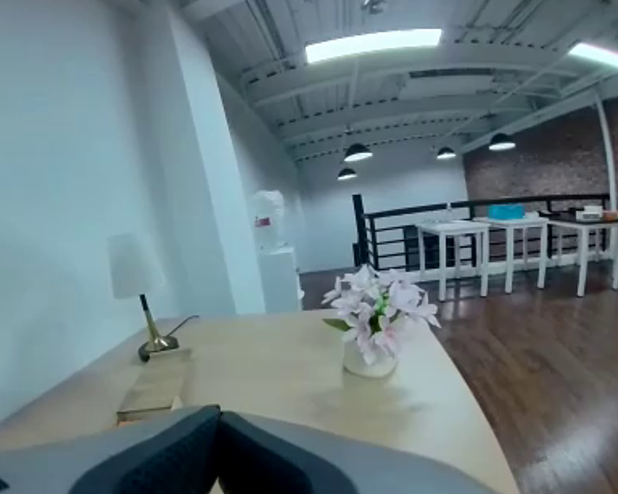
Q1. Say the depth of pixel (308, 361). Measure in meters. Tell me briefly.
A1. Seen from the camera, pixel (308, 361) lies at a depth of 0.517 m.

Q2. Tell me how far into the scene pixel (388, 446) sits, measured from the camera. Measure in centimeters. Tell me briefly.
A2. The distance between the lens and pixel (388, 446) is 28.6 cm.

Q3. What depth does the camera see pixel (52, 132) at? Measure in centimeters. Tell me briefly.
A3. The depth of pixel (52, 132) is 49.9 cm.

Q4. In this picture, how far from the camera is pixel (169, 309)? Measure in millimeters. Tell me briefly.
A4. Pixel (169, 309) has a depth from the camera of 992 mm.

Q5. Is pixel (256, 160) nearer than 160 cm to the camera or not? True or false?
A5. False.

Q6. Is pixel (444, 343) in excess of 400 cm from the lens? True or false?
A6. False.

